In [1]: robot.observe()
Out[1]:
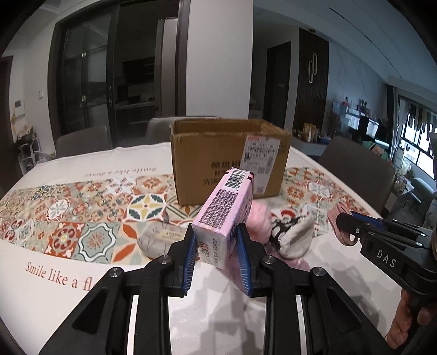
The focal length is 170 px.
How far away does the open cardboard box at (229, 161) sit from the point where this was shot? 0.30 meters or so.
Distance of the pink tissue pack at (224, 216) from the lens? Approximately 0.11 meters.
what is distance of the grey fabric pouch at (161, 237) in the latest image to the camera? 0.24 meters.
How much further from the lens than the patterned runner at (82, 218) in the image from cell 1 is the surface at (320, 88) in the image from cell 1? About 1.76 meters further away.
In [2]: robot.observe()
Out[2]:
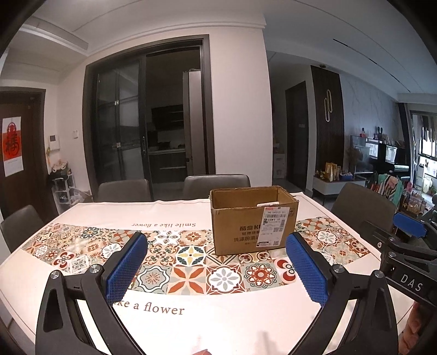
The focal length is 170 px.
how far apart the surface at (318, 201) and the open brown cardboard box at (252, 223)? approx 2.44 meters
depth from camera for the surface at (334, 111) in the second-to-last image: Roughly 2.24 meters from the viewpoint.
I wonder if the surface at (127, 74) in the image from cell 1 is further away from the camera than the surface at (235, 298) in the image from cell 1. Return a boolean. True
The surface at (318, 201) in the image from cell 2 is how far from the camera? It's 2.30 meters away.
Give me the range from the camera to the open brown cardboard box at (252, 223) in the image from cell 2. It's about 0.41 meters away.
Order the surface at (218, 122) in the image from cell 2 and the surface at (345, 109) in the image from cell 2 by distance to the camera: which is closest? The surface at (218, 122) in the image from cell 2 sits closer.
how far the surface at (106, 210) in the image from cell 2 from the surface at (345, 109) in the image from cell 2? Approximately 3.52 meters.
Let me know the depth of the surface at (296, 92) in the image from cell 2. The camera is 2.69 meters from the surface at (296, 92) in the image from cell 2.
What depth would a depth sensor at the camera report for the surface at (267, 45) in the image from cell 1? That's 2.48 meters.
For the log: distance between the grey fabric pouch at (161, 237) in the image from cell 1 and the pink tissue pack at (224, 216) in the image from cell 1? ~0.17 meters
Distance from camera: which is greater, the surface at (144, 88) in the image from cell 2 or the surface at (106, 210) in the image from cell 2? Looks like the surface at (144, 88) in the image from cell 2.
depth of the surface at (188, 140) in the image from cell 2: It's roughly 1.80 meters from the lens.
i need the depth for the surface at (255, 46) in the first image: Its depth is about 2.65 meters.
